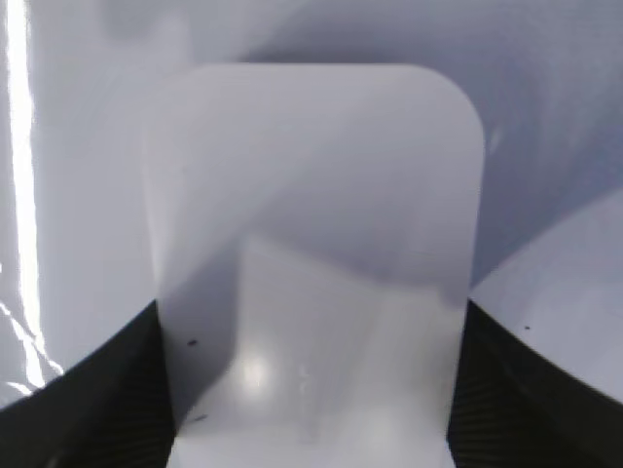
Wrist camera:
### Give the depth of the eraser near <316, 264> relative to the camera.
Around 3.8 in.

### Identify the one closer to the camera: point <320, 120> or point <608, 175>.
Closer: point <320, 120>

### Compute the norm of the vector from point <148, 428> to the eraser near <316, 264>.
Around 1.7 in.

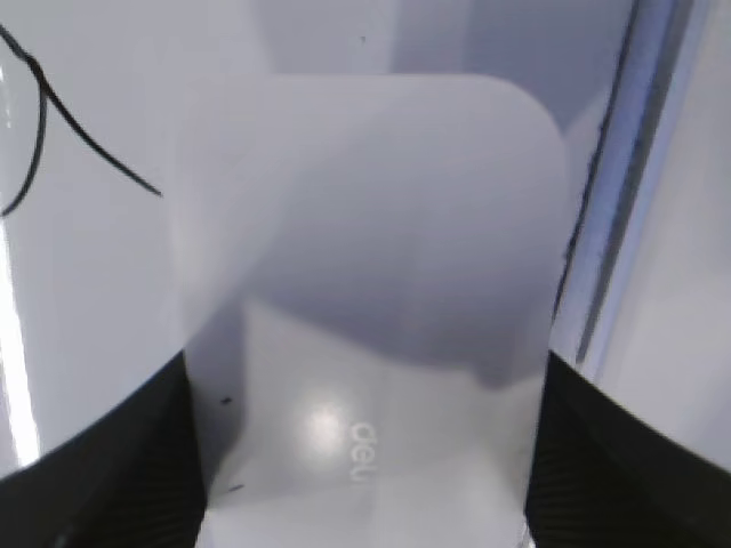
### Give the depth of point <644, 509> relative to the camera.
Around 2.5 in.

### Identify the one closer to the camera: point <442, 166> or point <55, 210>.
Closer: point <442, 166>

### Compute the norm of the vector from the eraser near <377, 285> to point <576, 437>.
Around 1.5 in.

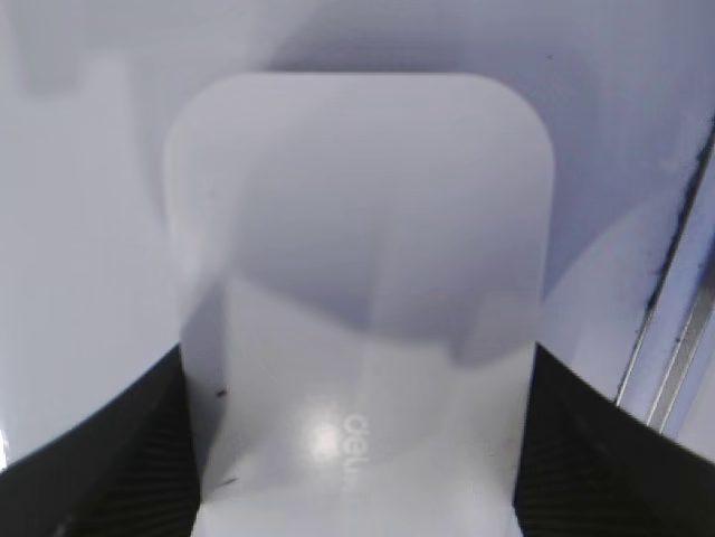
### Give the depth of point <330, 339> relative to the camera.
Around 4.0 in.

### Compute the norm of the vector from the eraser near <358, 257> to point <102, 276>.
Around 2.4 in.

